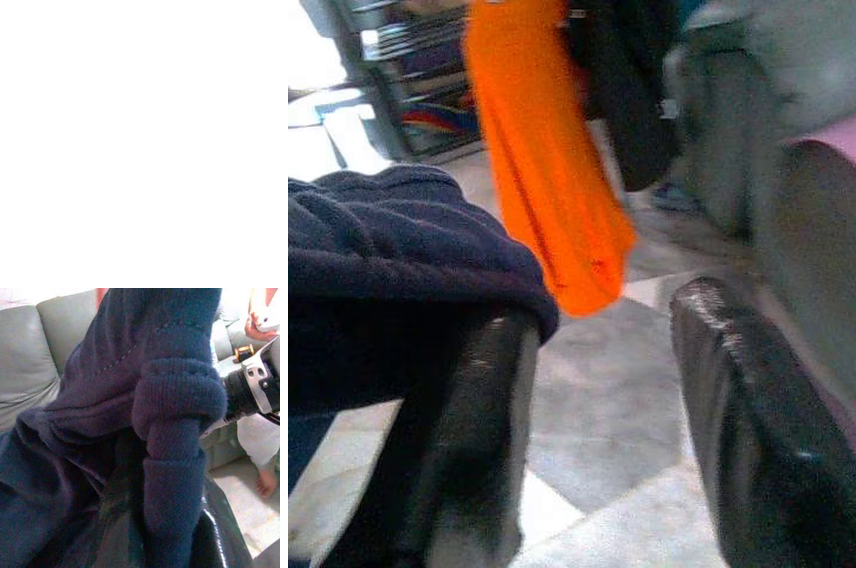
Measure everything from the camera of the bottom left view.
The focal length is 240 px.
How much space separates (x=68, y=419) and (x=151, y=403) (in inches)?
1.77

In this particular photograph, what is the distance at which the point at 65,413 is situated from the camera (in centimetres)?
9.1

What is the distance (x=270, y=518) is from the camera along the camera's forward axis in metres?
0.93

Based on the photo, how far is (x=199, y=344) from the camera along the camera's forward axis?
0.189 feet

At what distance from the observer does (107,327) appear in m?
0.08

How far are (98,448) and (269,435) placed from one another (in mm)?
836

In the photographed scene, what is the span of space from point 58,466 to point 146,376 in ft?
0.21

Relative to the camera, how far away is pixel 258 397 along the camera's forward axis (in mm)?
275

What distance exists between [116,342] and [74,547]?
83 mm

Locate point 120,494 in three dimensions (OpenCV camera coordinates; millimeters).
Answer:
(-6, 19, 66)

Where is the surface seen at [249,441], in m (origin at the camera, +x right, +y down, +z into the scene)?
(0.382, 0.048, 0.826)

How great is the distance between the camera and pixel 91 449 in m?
0.09

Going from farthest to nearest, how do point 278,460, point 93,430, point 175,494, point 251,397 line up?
point 278,460
point 251,397
point 93,430
point 175,494

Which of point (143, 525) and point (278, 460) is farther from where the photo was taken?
point (278, 460)

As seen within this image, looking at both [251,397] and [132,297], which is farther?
[251,397]

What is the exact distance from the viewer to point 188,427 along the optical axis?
0.06 m

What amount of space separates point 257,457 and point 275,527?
0.28 m

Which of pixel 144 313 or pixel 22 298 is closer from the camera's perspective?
pixel 144 313

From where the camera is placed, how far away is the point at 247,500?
1.01 metres

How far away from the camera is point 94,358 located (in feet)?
0.27

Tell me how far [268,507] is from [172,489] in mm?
1093

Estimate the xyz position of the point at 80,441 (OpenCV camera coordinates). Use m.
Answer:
(-0.023, 0.005, 0.091)

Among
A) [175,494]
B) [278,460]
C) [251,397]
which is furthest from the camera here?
[278,460]
